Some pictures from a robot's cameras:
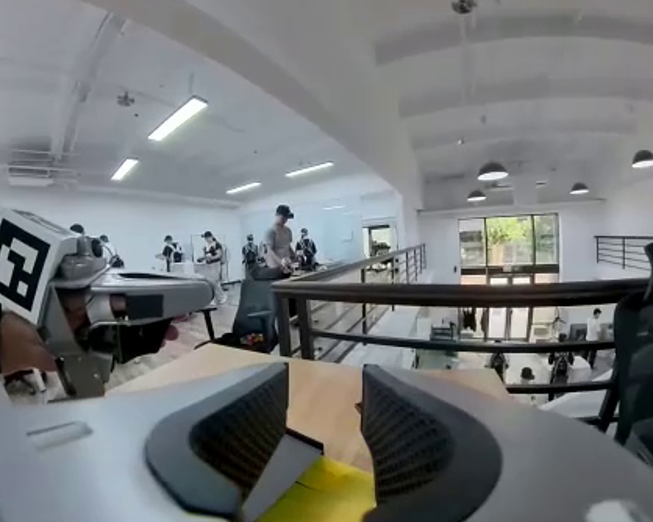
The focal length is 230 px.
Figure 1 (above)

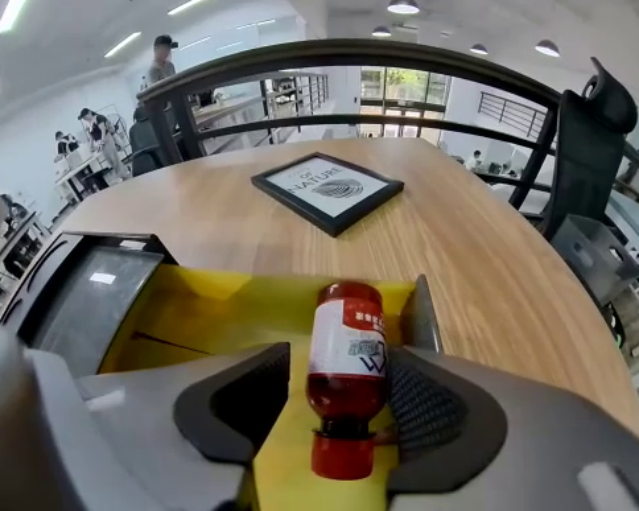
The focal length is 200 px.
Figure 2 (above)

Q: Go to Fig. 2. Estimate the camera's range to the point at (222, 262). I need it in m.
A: 0.22 m
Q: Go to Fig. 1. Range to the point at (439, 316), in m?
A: 7.43 m
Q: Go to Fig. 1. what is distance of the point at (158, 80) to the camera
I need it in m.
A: 2.43 m
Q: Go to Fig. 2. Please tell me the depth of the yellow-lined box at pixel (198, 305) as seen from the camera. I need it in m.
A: 0.17 m
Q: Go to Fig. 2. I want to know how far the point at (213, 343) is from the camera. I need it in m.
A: 0.15 m
